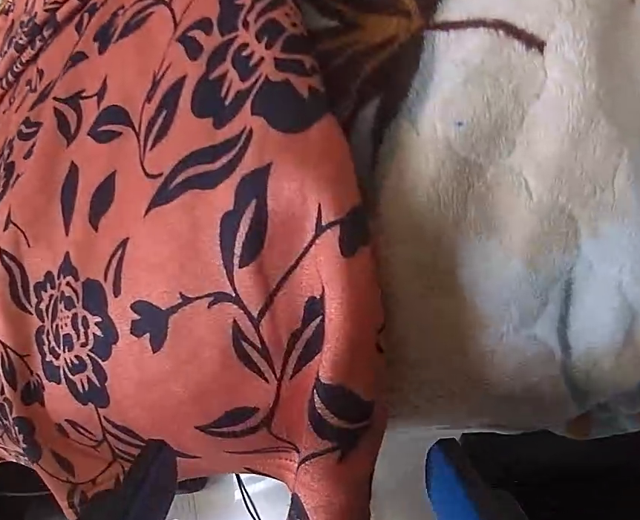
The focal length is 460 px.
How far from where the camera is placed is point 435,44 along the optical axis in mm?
118

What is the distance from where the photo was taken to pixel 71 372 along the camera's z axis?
180mm

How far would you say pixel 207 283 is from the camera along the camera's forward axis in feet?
0.446

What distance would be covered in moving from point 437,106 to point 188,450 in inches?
6.17

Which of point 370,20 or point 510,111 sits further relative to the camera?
point 370,20

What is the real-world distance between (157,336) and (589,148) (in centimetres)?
14.3

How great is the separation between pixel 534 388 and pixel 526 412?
11mm

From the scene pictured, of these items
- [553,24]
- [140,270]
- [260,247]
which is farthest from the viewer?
[140,270]

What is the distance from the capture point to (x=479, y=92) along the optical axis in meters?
0.107

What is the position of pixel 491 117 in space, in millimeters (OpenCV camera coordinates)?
(43, -37, 106)

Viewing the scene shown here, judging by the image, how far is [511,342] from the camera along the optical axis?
10.9 centimetres

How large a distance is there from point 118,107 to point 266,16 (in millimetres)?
77

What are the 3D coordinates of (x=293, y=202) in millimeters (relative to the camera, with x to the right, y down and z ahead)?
(-7, -15, 118)

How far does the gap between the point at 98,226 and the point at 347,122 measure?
0.344ft

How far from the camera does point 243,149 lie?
0.126 meters

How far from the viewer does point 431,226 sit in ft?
0.374

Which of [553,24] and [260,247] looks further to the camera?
[260,247]

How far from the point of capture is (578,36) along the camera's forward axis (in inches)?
3.55

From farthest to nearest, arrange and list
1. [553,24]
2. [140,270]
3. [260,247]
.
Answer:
[140,270], [260,247], [553,24]

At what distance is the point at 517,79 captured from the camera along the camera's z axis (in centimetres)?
10.1

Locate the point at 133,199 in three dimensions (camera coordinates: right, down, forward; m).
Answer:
(-0.066, -0.023, 0.153)

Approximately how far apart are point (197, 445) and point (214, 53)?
0.476 ft

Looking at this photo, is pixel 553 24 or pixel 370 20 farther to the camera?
pixel 370 20
